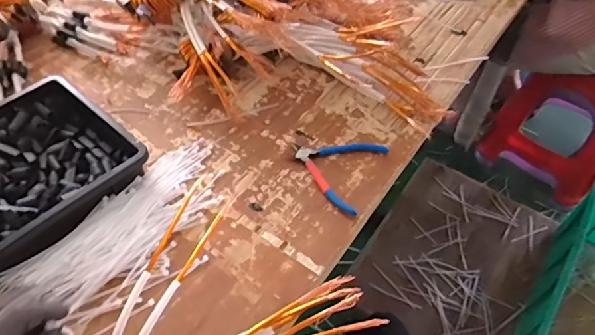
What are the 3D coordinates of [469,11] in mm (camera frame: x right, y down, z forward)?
(358, -325, 932)

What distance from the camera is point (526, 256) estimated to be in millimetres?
1200

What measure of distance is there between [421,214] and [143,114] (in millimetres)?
870

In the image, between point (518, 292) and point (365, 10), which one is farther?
point (518, 292)

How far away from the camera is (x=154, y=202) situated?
60.2 centimetres

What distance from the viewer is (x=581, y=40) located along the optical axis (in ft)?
3.746

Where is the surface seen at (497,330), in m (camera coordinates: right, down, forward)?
(0.493, 0.402, 1.104)

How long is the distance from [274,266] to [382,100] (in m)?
0.354

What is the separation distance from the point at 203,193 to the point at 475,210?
37.85 inches

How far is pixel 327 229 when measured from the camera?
0.598 meters

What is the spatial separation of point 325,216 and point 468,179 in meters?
0.914

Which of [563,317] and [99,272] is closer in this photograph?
[99,272]

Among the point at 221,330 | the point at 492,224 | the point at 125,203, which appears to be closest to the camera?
the point at 221,330

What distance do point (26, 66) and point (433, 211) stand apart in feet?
3.524

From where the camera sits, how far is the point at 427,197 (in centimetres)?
134.9

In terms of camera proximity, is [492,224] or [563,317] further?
[492,224]

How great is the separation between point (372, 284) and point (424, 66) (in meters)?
0.603

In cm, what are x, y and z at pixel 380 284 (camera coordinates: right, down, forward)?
(21.8, 30.7, 117.2)

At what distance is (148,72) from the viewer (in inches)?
31.73

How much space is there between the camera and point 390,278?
118.6 centimetres

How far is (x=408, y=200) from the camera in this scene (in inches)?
52.29

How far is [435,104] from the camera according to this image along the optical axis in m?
0.735

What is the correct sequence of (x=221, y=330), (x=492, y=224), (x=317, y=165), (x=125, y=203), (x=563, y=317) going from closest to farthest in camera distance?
(x=221, y=330)
(x=125, y=203)
(x=317, y=165)
(x=563, y=317)
(x=492, y=224)
